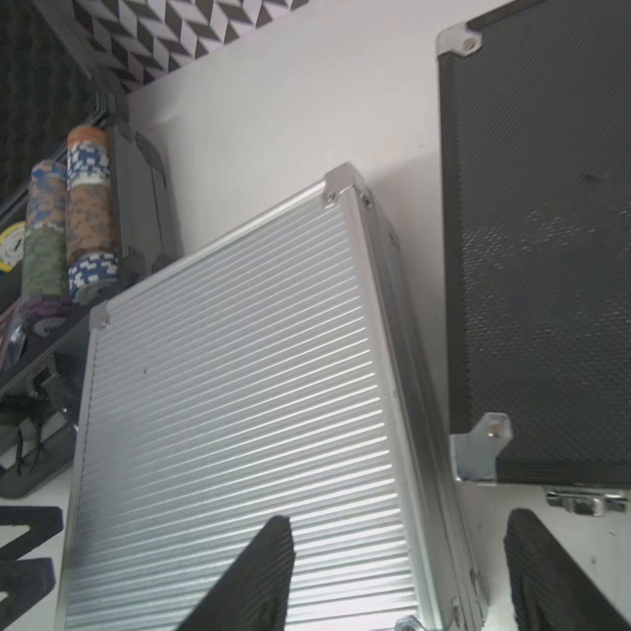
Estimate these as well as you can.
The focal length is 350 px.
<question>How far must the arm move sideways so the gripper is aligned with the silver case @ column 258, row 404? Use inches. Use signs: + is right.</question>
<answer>-2.0</answer>
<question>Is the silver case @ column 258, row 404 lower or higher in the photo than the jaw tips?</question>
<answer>higher</answer>
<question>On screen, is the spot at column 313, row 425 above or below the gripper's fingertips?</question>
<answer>above</answer>
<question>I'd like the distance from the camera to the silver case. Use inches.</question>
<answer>6.6</answer>
